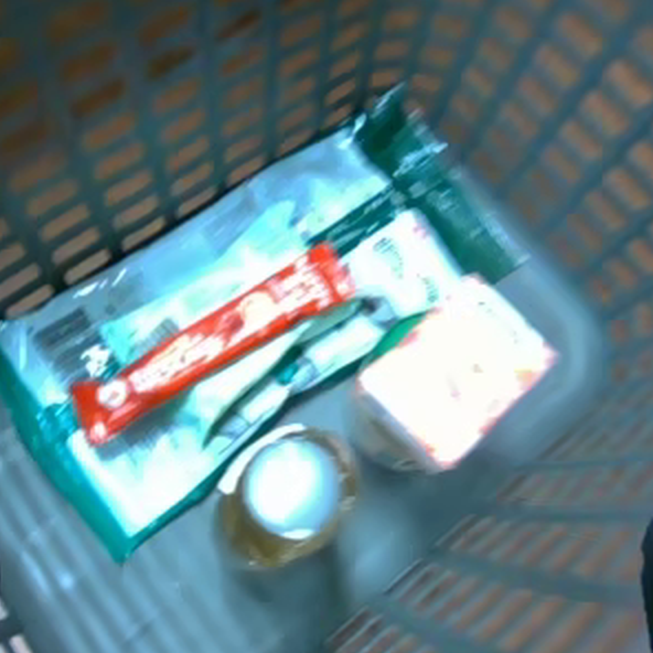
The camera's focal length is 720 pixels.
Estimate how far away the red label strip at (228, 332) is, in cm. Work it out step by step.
True size ≈ 15.4 cm
Edge pixels: (80, 419), (344, 266)
Apparent size = √((344 − 80)² + (419 − 266)²) = 305 px
Distance = focal length × true size / apparent size = 720 × 15.4 / 305 = 36.4 cm
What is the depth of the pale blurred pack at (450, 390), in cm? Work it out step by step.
True size ≈ 5.2 cm
Edge pixels: (402, 342), (491, 431)
Apparent size = √((491 − 402)² + (431 − 342)²) = 126 px
Distance = focal length × true size / apparent size = 720 × 5.2 / 126 = 29.7 cm
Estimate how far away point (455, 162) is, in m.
0.456
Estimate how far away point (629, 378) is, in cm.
39.0
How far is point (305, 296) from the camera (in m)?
0.375
